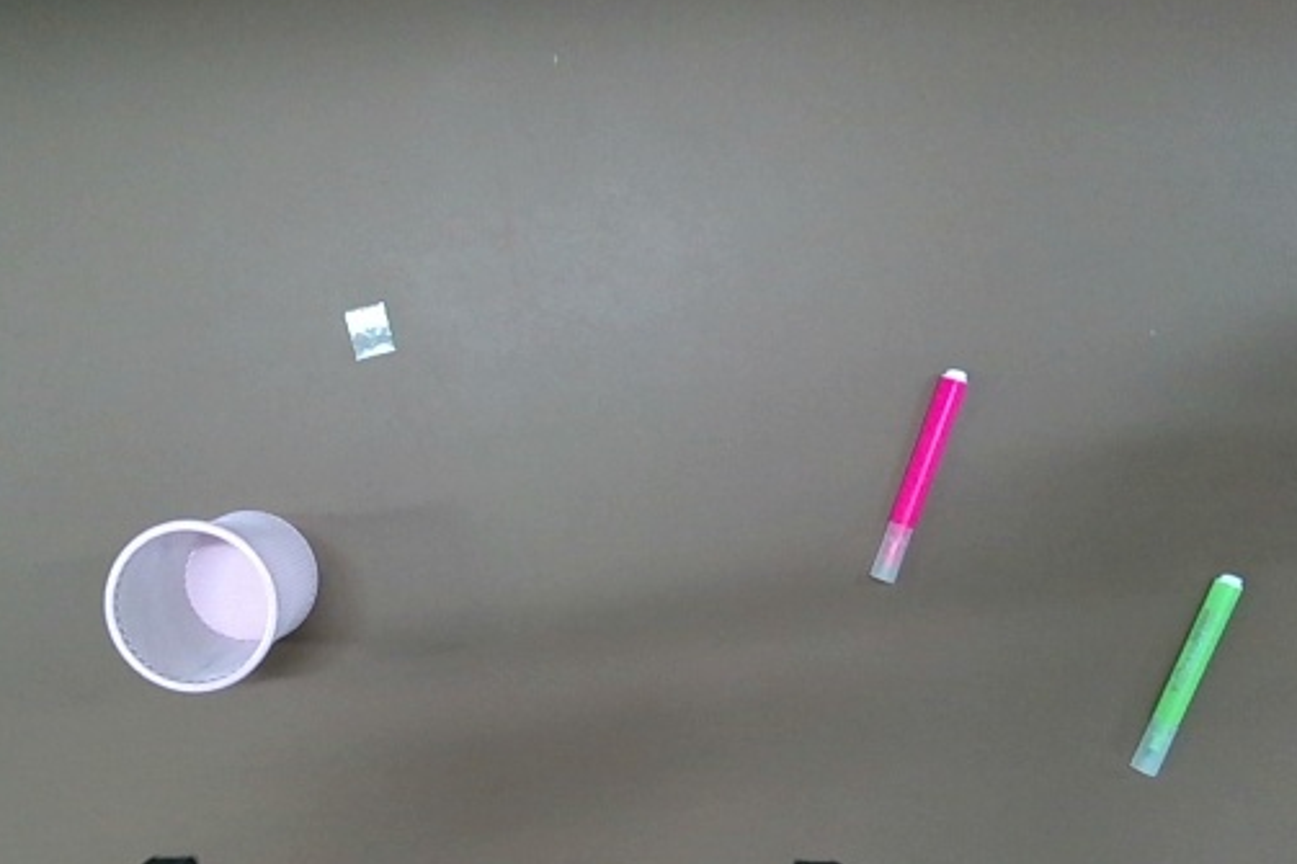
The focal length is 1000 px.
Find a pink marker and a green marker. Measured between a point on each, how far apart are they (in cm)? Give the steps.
Pink marker: pixel (952, 385), depth ≈ 58.5 cm
Green marker: pixel (1187, 674), depth ≈ 60.2 cm
Offset across the image ≈ 23.0 cm
Depth offset = 60.2 - 58.5 = 1.7 cm
Straight-line distance = √(offset across the image² + depth offset²) = √(23.0² + 1.7²) = 23.1 cm
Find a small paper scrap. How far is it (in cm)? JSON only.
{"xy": [367, 321], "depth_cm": 58.9}
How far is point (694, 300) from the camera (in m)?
0.587
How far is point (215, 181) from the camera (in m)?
0.582
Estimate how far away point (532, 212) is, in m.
0.583
